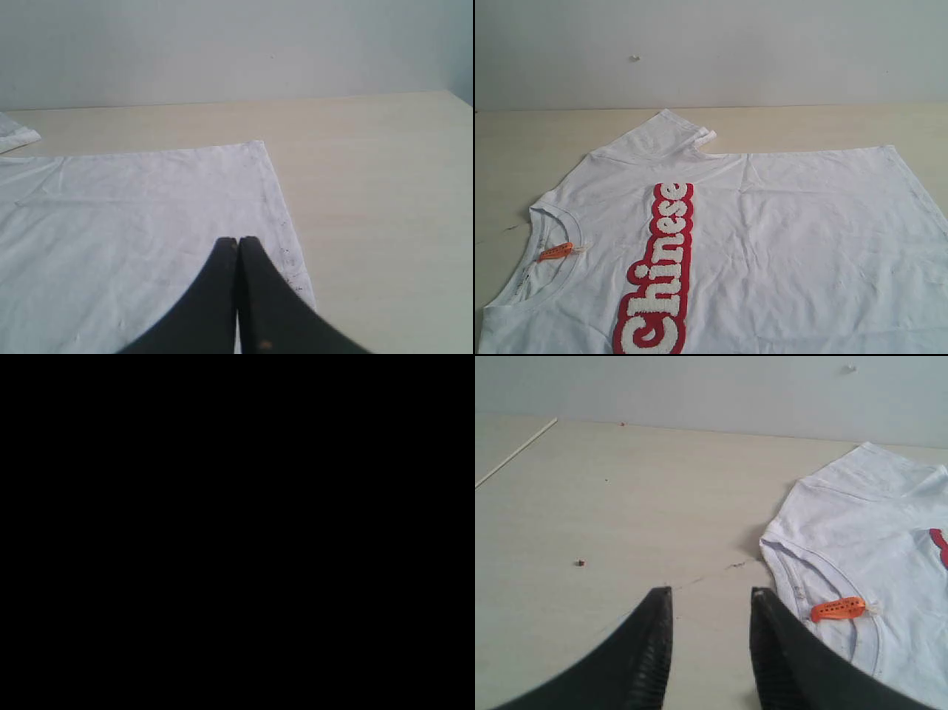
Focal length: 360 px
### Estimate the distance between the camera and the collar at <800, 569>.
It's roughly 14.9 inches from the lens.

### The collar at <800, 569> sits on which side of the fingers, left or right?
Right, that's it.

